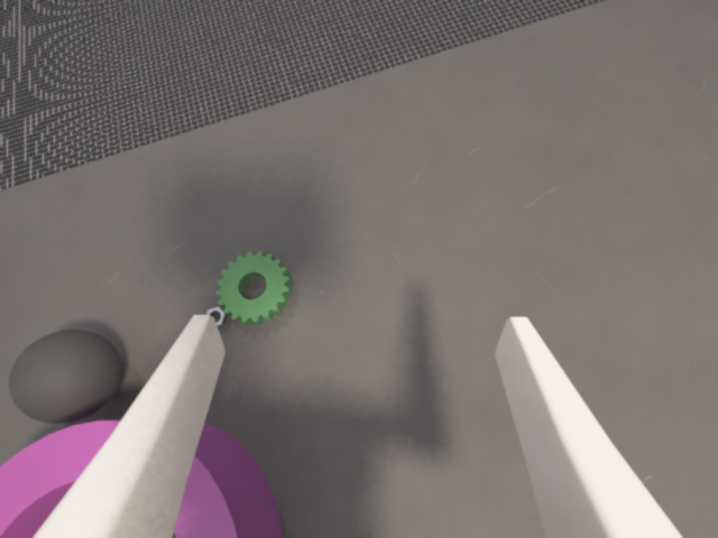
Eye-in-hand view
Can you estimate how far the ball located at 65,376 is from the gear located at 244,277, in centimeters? Close to 8.7 cm.
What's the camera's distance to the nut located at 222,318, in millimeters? Looks like 206 mm.
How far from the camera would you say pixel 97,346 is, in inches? It's 7.1 in away.
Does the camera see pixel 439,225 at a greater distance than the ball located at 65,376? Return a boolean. True
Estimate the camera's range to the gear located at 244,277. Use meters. Depth: 0.210 m.
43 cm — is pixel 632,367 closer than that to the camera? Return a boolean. True
